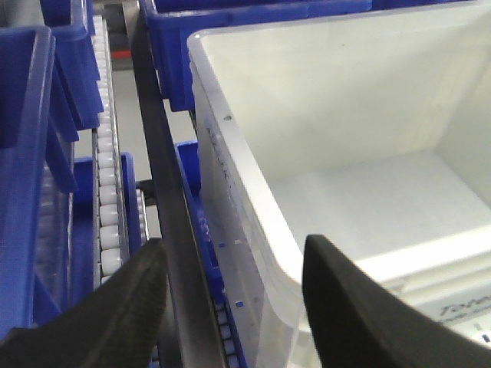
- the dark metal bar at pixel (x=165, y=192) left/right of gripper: left
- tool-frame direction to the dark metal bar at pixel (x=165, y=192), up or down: down
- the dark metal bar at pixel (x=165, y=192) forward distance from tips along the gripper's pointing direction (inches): 13.8
